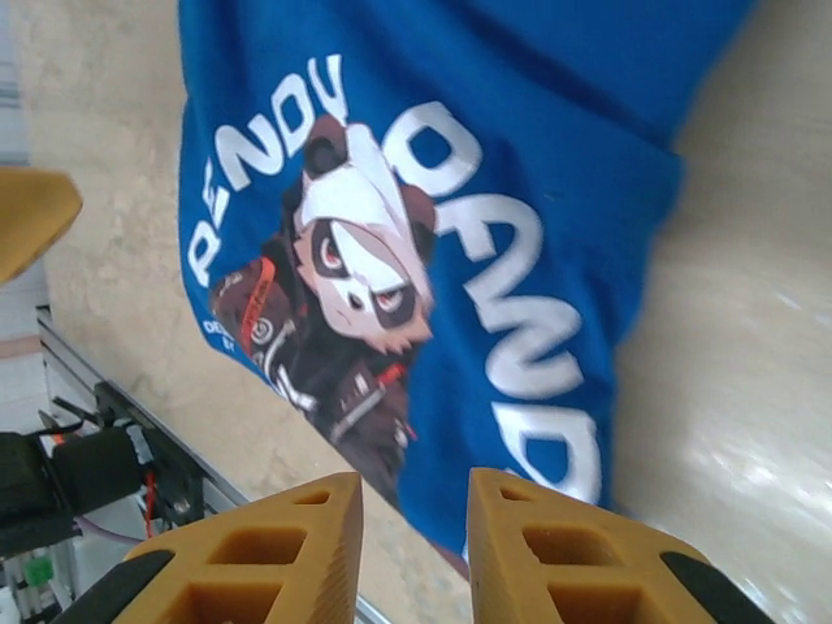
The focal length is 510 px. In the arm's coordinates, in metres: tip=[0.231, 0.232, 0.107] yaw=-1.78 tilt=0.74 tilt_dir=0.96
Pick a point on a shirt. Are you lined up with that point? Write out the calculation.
Shirt: at (520, 156)
Where the gripper would land if lowered straight down: (547, 408)
Error right in the picture ≈ -0.013 m
Error up in the picture ≈ 0.064 m
Picture right, in the arm's axes = (cos(yaw), sin(yaw)) = (cos(-1.78), sin(-1.78)) = (-0.208, -0.978)
Picture up, in the arm's axes = (-sin(yaw), cos(yaw)) = (0.978, -0.208)
Move = error right × picture right + error up × picture up = -0.013 × (-0.208, -0.978) + 0.064 × (0.978, -0.208) = (0.065, -0.001) m
Target = tip + move = (0.231, 0.232) + (0.065, -0.001) = (0.296, 0.231) m
Length of the move = √(0.065² + (-0.001)²) = 0.065 m
Lined up (within 0.02 m)? 0.065 ≥ 0.02, so no
